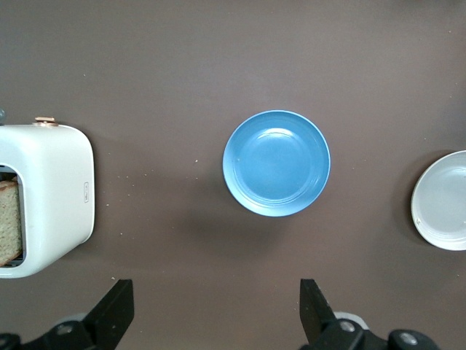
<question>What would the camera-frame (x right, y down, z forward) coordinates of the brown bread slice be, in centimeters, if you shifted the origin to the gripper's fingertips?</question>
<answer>(-30.3, 0.0, 22.3)</answer>
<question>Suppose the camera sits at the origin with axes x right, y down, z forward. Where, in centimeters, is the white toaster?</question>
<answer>(-27.3, 2.9, 41.7)</answer>
